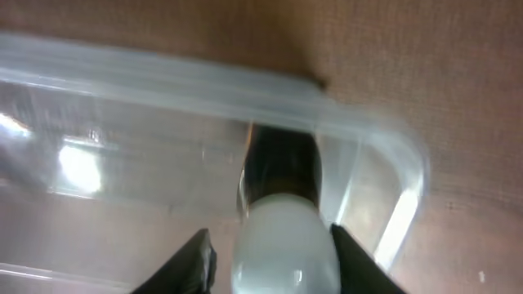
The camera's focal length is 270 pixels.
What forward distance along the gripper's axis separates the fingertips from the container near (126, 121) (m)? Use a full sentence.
The fingertips would draw even with the container near (126, 121) after a forward move of 0.097 metres.
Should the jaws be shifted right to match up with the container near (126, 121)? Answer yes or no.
No
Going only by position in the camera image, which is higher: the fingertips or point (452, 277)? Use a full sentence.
In the camera image, the fingertips appear higher than point (452, 277).
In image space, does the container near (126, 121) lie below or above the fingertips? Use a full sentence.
In the 2D image, the container near (126, 121) is above the fingertips.
